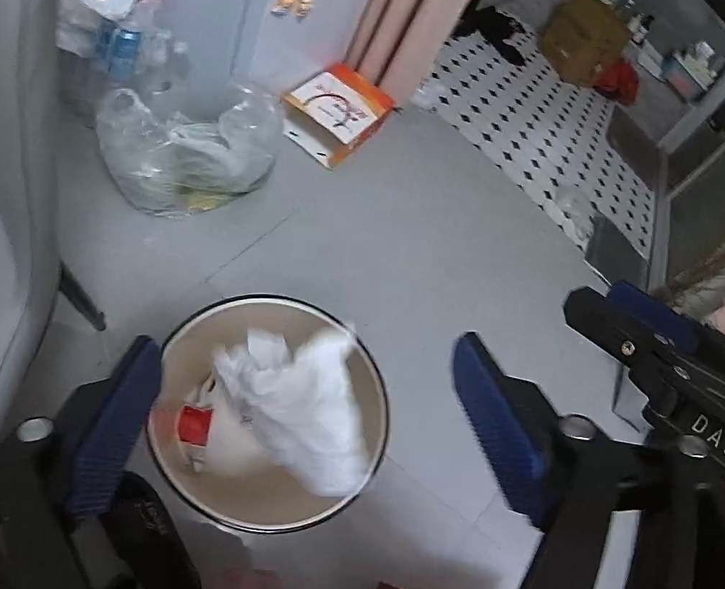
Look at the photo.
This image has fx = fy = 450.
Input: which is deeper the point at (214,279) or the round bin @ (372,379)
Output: point at (214,279)
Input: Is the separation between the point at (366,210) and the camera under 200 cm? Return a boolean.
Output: True
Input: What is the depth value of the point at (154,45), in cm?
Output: 73.5
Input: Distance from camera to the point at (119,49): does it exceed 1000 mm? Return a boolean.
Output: False
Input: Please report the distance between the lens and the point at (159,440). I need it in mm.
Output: 369
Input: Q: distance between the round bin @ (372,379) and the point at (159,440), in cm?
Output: 22.3
